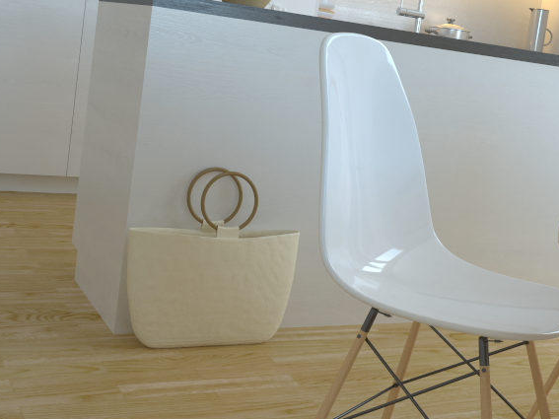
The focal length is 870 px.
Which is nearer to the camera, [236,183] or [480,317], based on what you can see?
[480,317]

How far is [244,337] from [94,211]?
0.64 metres

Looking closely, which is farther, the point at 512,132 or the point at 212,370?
the point at 512,132

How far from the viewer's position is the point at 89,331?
249 centimetres

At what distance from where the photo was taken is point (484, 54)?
9.21ft

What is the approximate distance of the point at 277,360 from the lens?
2446 mm

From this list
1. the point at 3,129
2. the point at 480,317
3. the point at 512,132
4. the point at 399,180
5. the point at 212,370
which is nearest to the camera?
the point at 480,317

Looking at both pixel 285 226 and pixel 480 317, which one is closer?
pixel 480 317

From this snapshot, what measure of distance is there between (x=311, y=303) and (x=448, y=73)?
2.80ft

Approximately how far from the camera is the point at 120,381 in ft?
7.18

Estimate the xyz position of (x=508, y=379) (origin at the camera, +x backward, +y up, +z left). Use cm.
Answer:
(-251, -49, -66)

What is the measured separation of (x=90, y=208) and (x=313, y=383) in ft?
3.12

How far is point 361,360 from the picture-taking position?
252 centimetres

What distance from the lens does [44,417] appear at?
196 centimetres

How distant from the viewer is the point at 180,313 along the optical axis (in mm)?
2406

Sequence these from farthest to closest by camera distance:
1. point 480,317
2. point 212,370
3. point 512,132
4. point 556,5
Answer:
point 556,5 → point 512,132 → point 212,370 → point 480,317

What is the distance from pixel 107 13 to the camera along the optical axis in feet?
8.97

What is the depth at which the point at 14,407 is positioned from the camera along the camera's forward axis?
1986mm

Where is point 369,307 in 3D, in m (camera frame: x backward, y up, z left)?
(-2.84, -0.31, -0.29)

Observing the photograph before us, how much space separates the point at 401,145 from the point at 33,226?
2207 mm

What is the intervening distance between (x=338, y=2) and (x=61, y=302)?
10.1ft

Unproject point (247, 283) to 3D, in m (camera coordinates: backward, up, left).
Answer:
(-2.47, -0.20, 0.09)

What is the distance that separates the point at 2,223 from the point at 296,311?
143cm
